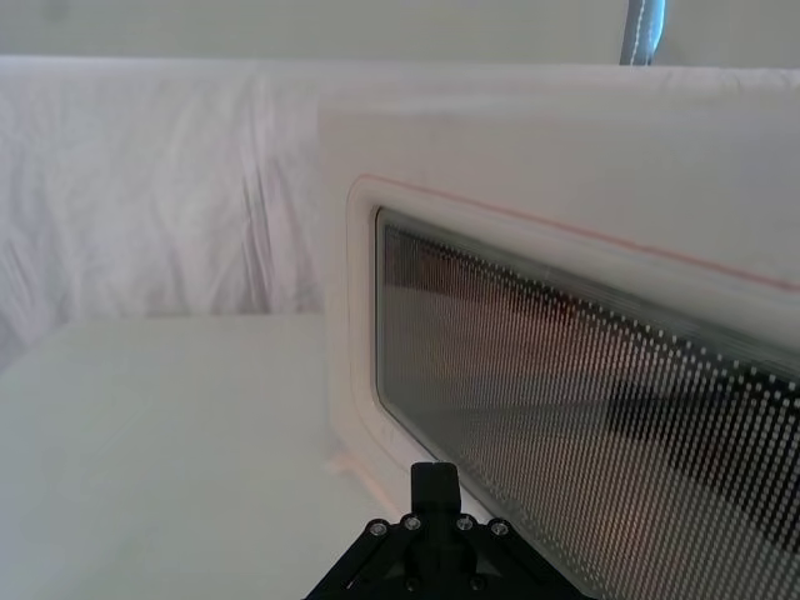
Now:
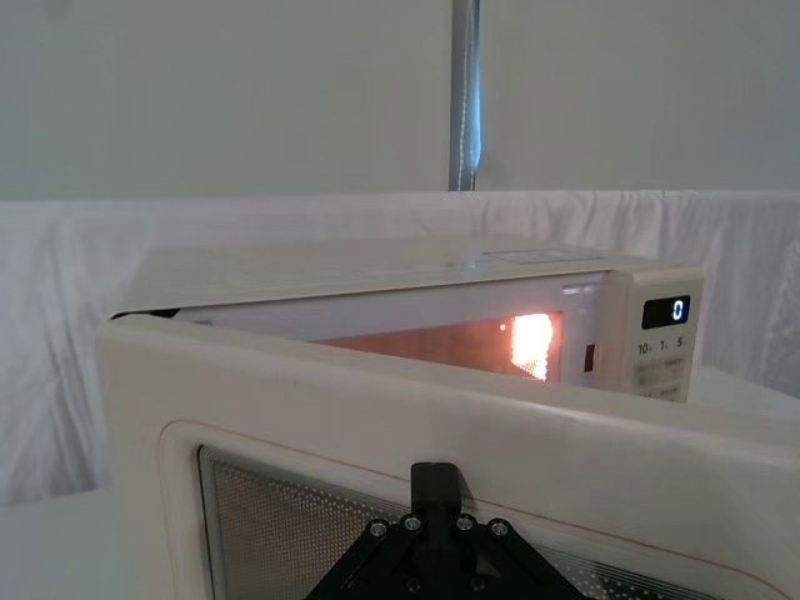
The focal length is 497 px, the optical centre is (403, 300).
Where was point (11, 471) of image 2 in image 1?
[213, 294]
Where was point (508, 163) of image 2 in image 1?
[692, 46]
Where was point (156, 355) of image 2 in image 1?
[375, 104]
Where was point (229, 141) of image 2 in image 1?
[397, 18]
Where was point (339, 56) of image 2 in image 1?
out of view
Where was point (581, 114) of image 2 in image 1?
out of view
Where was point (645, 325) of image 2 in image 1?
out of view
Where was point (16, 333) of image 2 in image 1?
[220, 176]
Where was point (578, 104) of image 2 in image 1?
out of view
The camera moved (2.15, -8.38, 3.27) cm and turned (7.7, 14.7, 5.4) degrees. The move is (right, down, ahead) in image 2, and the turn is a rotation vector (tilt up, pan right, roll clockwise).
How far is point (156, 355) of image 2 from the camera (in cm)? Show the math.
Same point in image 1: (375, 104)
Lens distortion: small
Without the rotation = (375, 104) rotated by (-7.7, -14.7, -5.4) degrees = (231, 179)
Parallax in y = 179 - 355 = -176 px
Pixels from centre = 179 - 300 = -121 px
Depth = (focal length * move down - pixels from centre * move ahead) / parallax = (497 * (-8.38) - (-121) * 3.27) / (-176) = (-4164.86 - (-395.67)) / (-176) = -3769.19 / (-176) = 21.4 cm
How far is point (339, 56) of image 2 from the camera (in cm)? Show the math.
Same point in image 1: out of view, so can't triangulate
Depth ~ 83.5 cm
